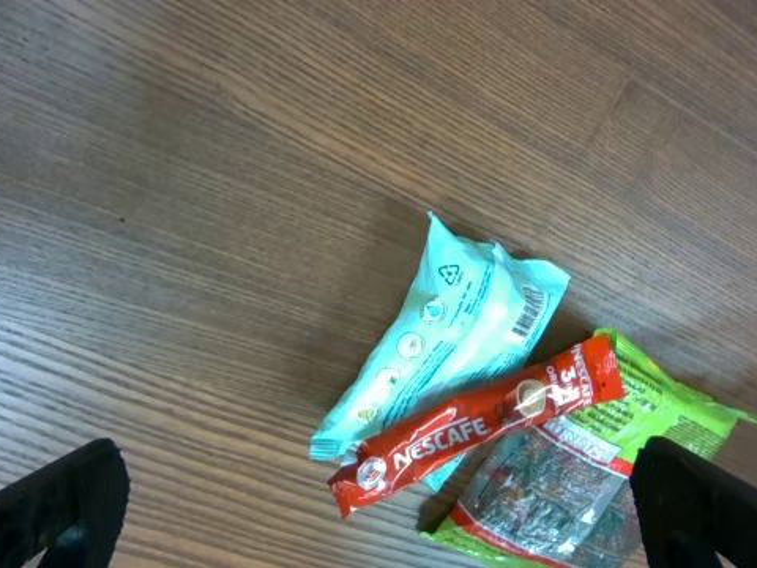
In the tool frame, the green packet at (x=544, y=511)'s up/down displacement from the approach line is 16.8 cm down.
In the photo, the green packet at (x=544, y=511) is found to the right of the gripper.
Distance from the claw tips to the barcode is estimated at 16.4 cm.
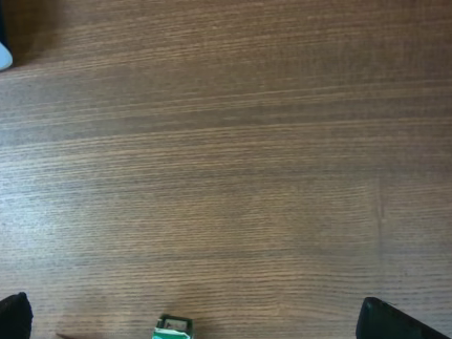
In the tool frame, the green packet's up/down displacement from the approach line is 11.4 cm down.
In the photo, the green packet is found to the left of the gripper.
